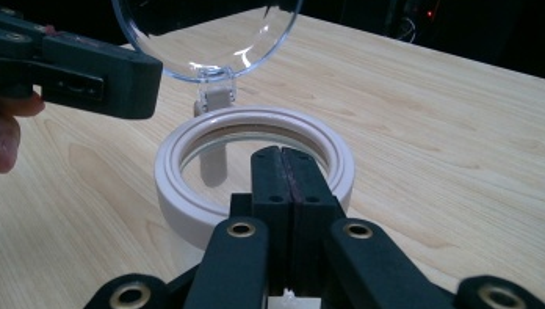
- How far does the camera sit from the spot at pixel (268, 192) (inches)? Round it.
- 3 in.
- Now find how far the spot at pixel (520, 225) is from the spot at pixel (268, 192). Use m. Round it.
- 0.23 m.
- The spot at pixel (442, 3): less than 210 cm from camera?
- Yep.
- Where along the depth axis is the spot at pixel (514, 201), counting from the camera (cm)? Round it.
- 25 cm.
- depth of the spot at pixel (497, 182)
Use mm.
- 271 mm.
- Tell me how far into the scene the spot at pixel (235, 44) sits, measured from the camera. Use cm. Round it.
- 16 cm.
